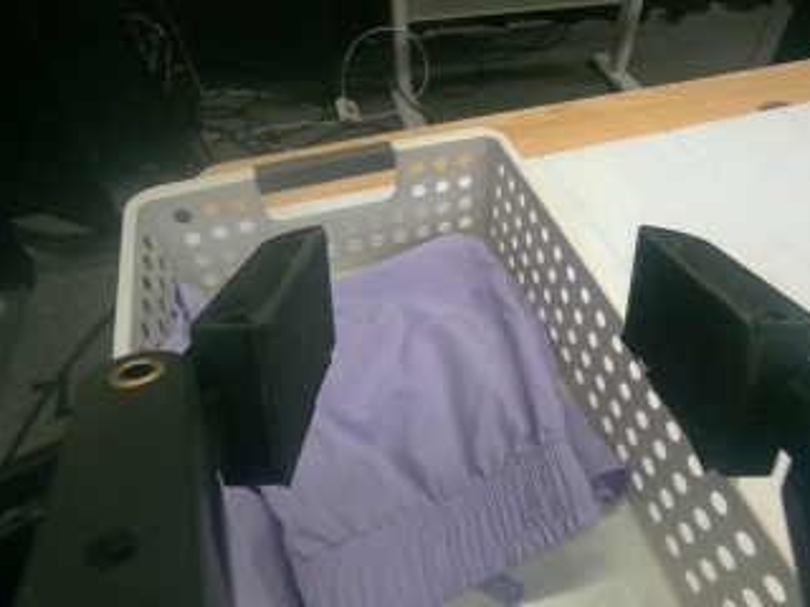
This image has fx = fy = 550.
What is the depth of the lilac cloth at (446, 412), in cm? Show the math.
Real span ≈ 14.2 cm
Edge pixels: (267, 505), (550, 359)
Span in the image = sqrt((550 - 267)^2 + (505 - 359)^2) = 318 px
Depth = focal length * real span / span in the image = 550 * 14.2 / 318 = 24.6 cm
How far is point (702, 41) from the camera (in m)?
2.130
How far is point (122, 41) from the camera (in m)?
1.198
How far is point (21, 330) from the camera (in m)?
1.185
